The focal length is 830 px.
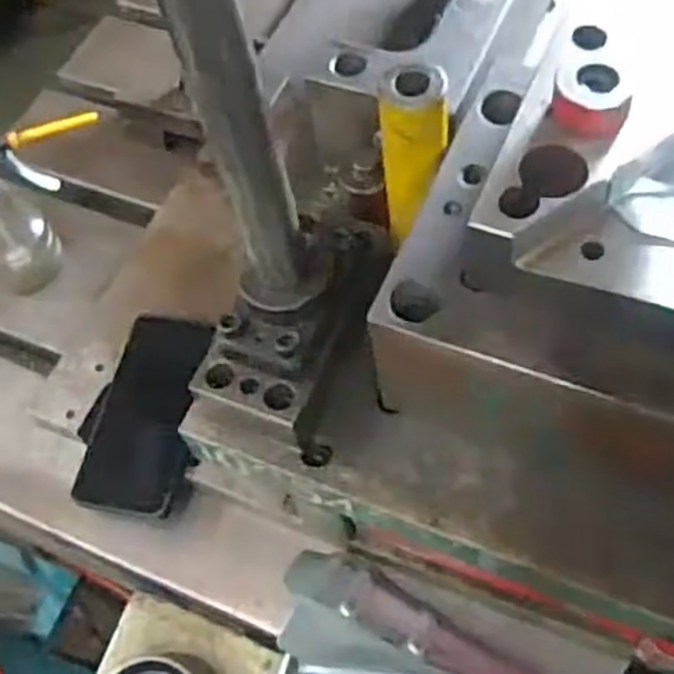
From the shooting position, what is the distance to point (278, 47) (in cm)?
87.1

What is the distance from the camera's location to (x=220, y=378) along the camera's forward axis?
19.81 inches

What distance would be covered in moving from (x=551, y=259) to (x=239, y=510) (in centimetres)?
32.8

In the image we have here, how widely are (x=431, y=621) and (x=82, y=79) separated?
69.1 centimetres

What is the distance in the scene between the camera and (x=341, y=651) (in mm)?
537

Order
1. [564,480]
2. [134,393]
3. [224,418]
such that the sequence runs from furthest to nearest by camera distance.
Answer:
[134,393] → [224,418] → [564,480]

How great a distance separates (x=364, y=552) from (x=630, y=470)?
213 mm

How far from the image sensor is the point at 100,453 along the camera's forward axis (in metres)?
0.647

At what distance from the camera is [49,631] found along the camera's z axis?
1.054 metres

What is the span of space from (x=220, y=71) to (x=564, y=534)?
0.312m

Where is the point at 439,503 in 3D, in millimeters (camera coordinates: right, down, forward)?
(62, 100, 493)

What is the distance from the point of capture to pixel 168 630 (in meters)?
0.610

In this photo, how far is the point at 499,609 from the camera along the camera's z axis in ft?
1.862

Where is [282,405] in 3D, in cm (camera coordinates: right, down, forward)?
(-3.1, 4.1, 49.3)

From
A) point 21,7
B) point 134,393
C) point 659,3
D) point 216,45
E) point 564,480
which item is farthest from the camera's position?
point 21,7

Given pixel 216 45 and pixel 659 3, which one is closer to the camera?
pixel 216 45

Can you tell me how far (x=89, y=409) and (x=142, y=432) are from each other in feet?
0.207

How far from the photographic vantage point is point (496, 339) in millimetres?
428

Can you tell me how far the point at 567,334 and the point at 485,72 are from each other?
0.193 meters

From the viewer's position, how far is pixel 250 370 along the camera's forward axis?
1.659ft

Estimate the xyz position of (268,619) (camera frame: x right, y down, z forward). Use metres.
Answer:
(-0.050, 0.211, 0.615)
